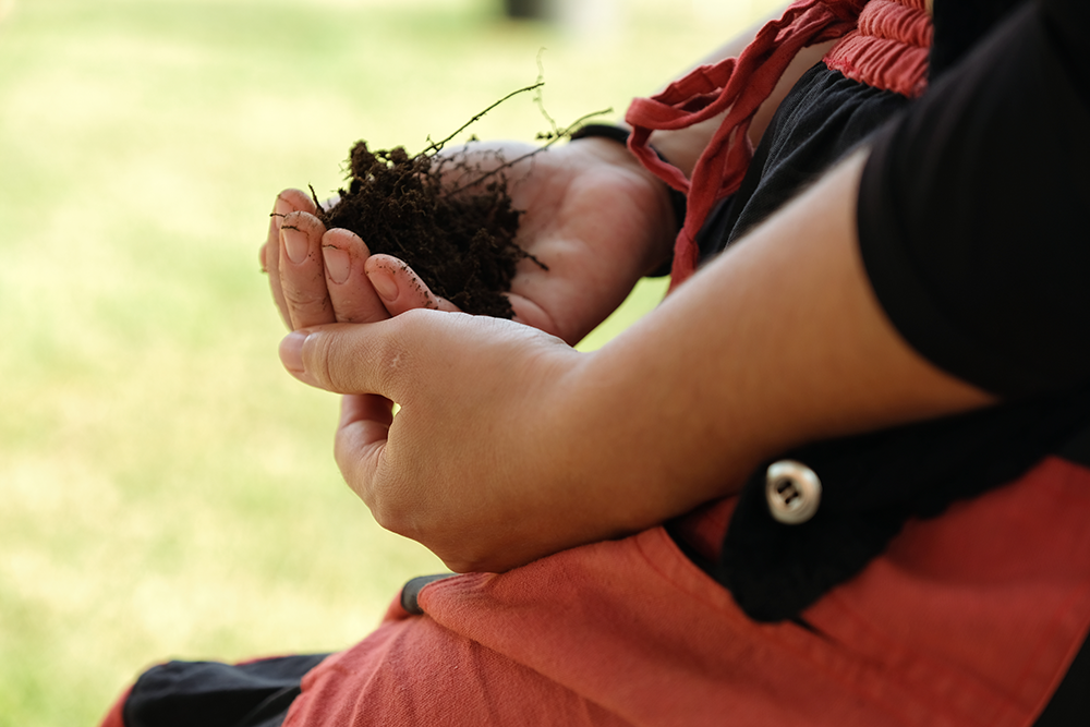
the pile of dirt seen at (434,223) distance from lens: 52.9 centimetres
